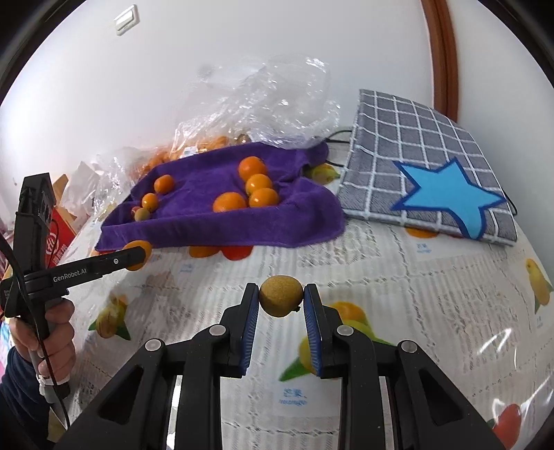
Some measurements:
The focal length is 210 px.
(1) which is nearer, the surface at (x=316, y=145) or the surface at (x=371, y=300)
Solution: the surface at (x=371, y=300)
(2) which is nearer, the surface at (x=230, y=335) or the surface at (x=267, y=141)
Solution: the surface at (x=230, y=335)
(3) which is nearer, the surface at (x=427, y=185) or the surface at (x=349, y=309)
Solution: the surface at (x=349, y=309)
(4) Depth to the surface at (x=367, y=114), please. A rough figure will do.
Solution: approximately 295 millimeters
